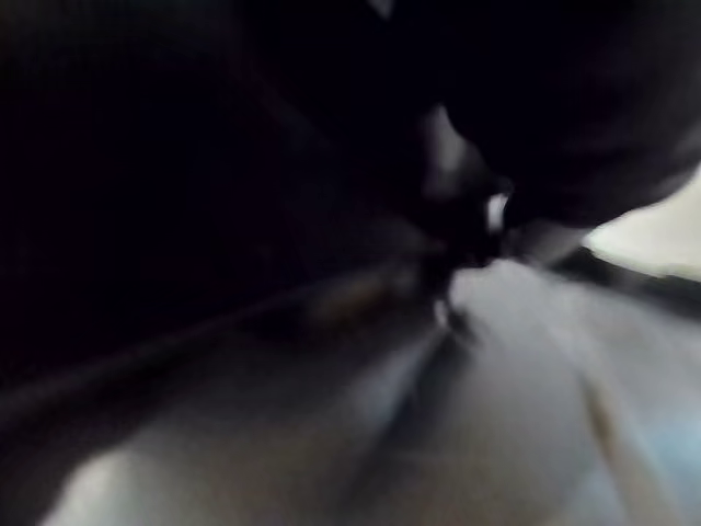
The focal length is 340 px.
### Tell me the distance from the viewpoint to the point at x=43, y=87. Use millimetres.
52

### Do you think the point at x=668, y=112 or the point at x=362, y=471 is closer to the camera?
point at x=362, y=471

### Need to know if the point at x=622, y=212 is further from the camera than the point at x=184, y=326.
yes

### depth of the point at x=372, y=347
Use millimetres.
92

